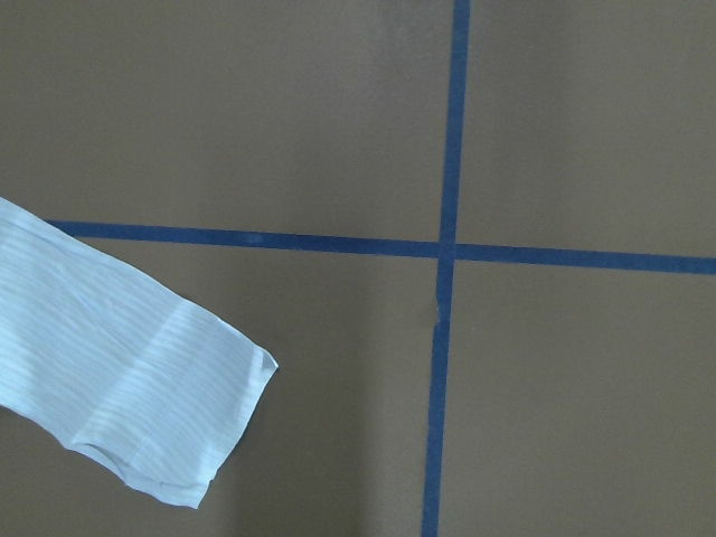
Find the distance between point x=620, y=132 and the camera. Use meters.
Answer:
Close to 0.305 m.
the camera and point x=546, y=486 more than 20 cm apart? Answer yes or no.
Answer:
Yes
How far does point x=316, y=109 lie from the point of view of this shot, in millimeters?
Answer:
I'd estimate 322 mm.
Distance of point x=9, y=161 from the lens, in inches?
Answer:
13.4 in, roughly.
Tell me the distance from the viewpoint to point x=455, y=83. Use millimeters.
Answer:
314 mm or so.
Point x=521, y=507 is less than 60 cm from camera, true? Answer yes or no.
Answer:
Yes
